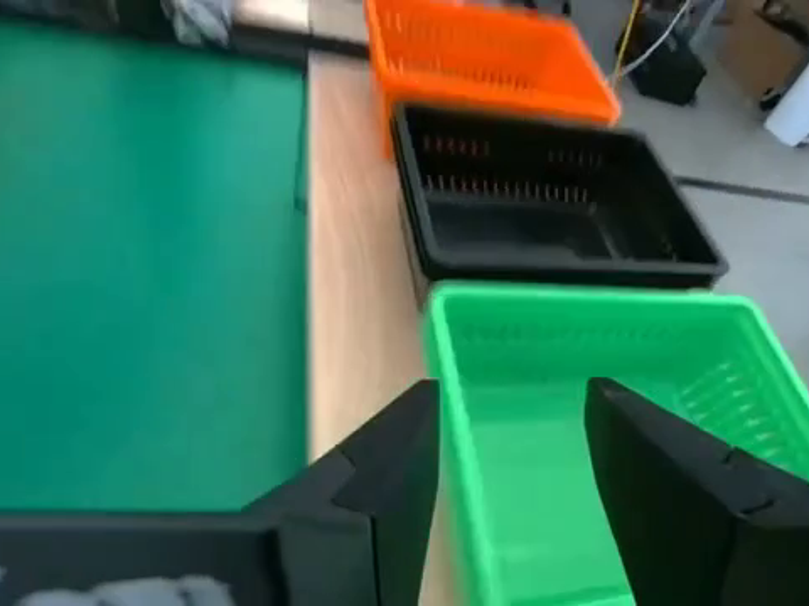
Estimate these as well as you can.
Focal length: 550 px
Looking at the gripper, is the green basket seen at (521, 339) off to its left or its right?
right

What's the straight-line gap from fingertip to the orange basket seen at (499, 59)? In mm, please. Number only.
352

How far forward along the tool axis does the green basket seen at (521, 339) sit relative to the gripper's fingertips? In mm, please. Number only.
115

